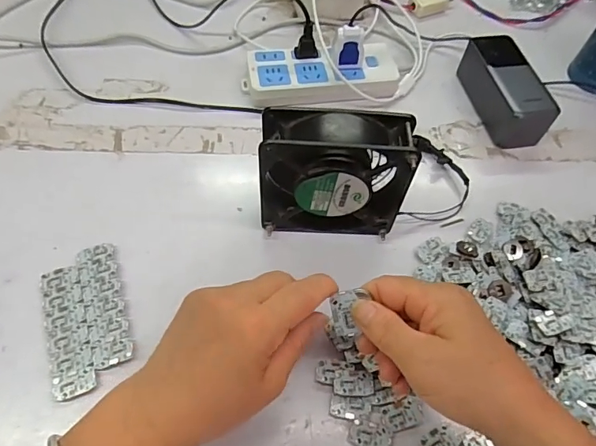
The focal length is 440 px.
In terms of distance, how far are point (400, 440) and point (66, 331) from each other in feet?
0.883

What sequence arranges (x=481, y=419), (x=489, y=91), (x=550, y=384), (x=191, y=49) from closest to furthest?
(x=481, y=419) < (x=550, y=384) < (x=489, y=91) < (x=191, y=49)

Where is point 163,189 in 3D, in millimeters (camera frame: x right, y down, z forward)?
(-132, -33, 436)

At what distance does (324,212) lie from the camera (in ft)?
1.272

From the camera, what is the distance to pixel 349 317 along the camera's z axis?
28.6 cm

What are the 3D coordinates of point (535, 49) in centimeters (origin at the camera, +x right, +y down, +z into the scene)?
(31.8, -23.3, 59.1)

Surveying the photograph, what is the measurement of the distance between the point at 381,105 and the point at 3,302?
41.8cm

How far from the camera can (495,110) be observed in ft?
1.561

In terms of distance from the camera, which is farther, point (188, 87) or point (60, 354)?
point (188, 87)

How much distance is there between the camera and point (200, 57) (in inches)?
21.53

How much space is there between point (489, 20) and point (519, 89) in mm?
197

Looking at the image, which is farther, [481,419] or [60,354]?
[60,354]

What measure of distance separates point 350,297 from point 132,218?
0.771ft

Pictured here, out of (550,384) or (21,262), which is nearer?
(550,384)

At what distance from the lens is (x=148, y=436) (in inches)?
9.00

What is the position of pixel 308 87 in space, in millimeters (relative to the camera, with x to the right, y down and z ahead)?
(11, -149, 486)

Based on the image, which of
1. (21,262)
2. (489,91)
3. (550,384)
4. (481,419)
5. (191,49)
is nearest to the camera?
(481,419)

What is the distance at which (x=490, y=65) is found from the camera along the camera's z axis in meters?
0.480

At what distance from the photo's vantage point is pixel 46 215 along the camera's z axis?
412mm

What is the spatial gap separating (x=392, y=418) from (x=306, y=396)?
6.5 cm

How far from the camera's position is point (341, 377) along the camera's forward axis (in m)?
0.339

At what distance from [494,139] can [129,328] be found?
41.2cm

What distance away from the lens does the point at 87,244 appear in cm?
39.5
